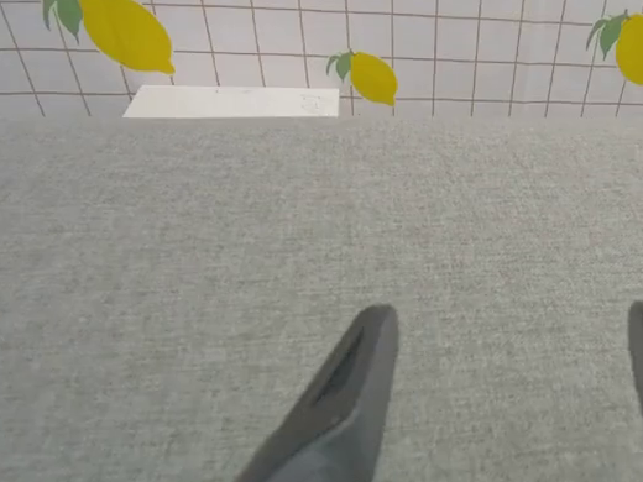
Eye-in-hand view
Input: Is the surface at <41, 71> at less than 140 cm from the camera? Return JSON.
Output: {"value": true}
Input: What's the z-distance of the surface at <380, 278> from the camera? Use centimeters. Return JSON.
Output: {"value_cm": 16.1}
Input: Tell me if the surface at <354, 150> is nearer to the camera than 30 cm. Return JSON.
Output: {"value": true}
Input: So how far away from us is the surface at <289, 140> in this picture? Use centimeters. Return JSON.
Output: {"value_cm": 23.6}
Input: what depth is the surface at <594, 448> at
Use centimeters. Return JSON.
Output: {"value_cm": 10.9}
Input: How much is the distance from the surface at <594, 448> to the surface at <354, 150>? Use centimeters. Return JSON.
Output: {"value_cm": 14.4}
